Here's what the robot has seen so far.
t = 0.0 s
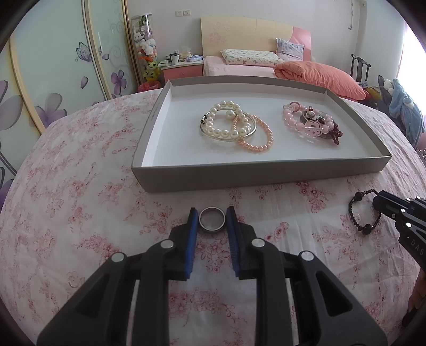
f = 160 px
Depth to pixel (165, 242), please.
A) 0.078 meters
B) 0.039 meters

A

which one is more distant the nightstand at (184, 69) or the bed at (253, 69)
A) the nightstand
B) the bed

A

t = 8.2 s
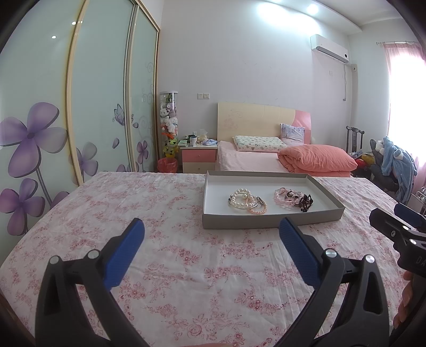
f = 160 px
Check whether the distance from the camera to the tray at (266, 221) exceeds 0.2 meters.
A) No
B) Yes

B

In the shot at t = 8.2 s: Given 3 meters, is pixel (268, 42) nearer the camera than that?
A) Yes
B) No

A

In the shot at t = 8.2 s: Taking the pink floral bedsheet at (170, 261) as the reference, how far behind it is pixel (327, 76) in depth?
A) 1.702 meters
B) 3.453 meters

A

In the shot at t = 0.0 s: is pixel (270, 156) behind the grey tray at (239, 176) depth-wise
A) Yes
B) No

A

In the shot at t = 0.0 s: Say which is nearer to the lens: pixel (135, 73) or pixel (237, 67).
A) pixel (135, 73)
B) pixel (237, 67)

B

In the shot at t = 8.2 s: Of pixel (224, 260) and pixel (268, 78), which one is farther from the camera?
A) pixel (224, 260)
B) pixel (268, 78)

B

